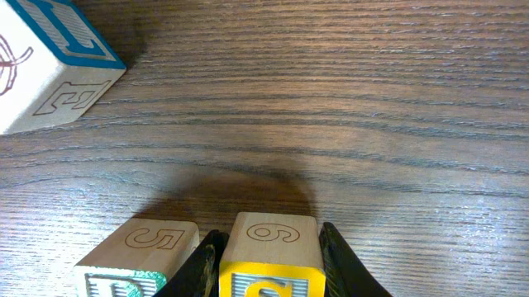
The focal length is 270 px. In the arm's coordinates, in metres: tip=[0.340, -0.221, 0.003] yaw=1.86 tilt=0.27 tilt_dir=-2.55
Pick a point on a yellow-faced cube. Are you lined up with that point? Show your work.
Yellow-faced cube: pixel (273, 261)
Spot straight below the gripper: (262, 243)
Offset right in the image ≈ 0.004 m
Offset up in the image ≈ 0.008 m (measured in the arm's xy plane; from this camera angle, the point appears below the landing spot)
Image right, in the arm's axes = (cos(yaw), sin(yaw)) = (cos(1.86), sin(1.86)) = (-0.285, 0.958)
Image up, in the arm's axes = (-sin(yaw), cos(yaw)) = (-0.958, -0.285)
Move = offset right · image right + offset up · image up = 0.004 · (-0.285, 0.958) + 0.008 · (-0.958, -0.285) = (-0.009, 0.002) m
Target = tip + move = (0.340, -0.221) + (-0.009, 0.002) = (0.331, -0.219) m
Length of the move = √((-0.009)² + 0.002²) = 0.009 m
Lined up (within 0.02 m)? 0.009 < 0.02, so yes
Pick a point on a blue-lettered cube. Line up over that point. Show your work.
Blue-lettered cube: pixel (61, 66)
Spot straight below the gripper: (262, 243)
Offset right in the image ≈ -0.050 m
Offset up in the image ≈ 0.060 m
Image right, in the arm's axes = (cos(yaw), sin(yaw)) = (cos(1.86), sin(1.86)) = (-0.285, 0.958)
Image up, in the arm's axes = (-sin(yaw), cos(yaw)) = (-0.958, -0.285)
Move = offset right · image right + offset up · image up = -0.050 · (-0.285, 0.958) + 0.060 · (-0.958, -0.285) = (-0.043, -0.065) m
Target = tip + move = (0.340, -0.221) + (-0.043, -0.065) = (0.297, -0.286) m
Length of the move = √((-0.043)² + (-0.065)²) = 0.078 m
Lined up already (within 0.02 m)? 0.078 ≥ 0.02, so no
